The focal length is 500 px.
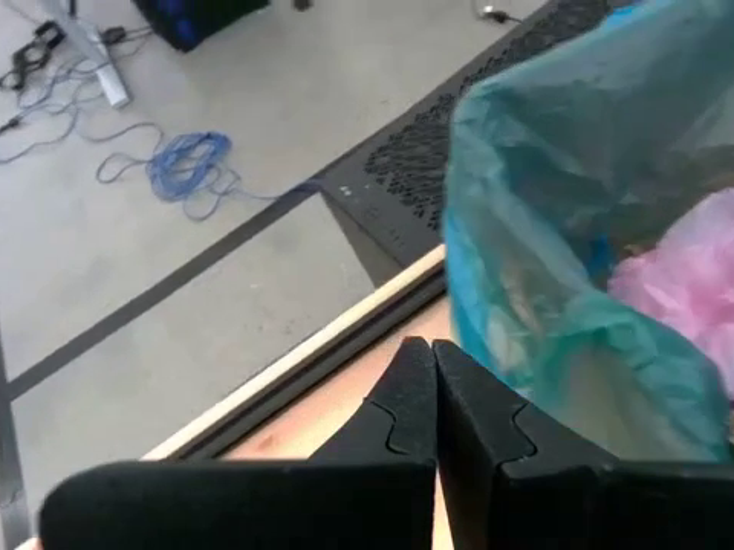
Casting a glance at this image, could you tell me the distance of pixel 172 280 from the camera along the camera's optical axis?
1.54 meters

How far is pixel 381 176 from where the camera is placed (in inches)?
29.44

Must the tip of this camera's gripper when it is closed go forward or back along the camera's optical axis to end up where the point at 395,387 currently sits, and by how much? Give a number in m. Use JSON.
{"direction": "back", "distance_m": 0.029}

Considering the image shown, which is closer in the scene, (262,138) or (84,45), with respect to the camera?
(262,138)

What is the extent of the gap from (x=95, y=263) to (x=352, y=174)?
4.174 ft

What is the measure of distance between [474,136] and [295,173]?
4.871 feet

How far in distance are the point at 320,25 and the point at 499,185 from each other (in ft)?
6.73

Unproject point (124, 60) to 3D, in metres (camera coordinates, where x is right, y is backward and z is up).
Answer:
(-1.064, -2.229, 0.947)

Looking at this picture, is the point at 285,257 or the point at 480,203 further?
the point at 285,257

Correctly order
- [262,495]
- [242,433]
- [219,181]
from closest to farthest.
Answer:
[262,495]
[242,433]
[219,181]

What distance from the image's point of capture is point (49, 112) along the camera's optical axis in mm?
2209

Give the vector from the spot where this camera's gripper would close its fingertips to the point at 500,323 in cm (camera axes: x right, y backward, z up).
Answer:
(2.9, -5.4, 0.4)

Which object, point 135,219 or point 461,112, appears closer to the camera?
point 461,112

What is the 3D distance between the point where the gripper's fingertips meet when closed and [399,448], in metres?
0.05

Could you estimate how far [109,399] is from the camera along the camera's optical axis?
140.0 centimetres

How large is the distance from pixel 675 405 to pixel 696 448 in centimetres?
1.7

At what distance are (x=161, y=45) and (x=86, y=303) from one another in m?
1.25

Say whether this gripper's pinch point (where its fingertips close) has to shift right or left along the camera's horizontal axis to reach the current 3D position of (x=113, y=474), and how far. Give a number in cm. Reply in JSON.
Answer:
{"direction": "left", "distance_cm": 3.3}

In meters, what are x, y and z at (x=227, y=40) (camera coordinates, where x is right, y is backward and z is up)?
(-0.577, -2.083, 0.973)

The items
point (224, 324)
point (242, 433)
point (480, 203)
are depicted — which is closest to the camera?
point (480, 203)

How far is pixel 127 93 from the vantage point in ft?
6.89

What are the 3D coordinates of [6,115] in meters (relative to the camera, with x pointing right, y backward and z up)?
(-1.618, -2.299, 0.720)

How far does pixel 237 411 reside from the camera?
400 mm

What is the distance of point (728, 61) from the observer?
202 mm

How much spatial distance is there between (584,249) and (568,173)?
0.07 meters

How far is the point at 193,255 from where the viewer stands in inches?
61.61

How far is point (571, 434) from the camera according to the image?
63mm
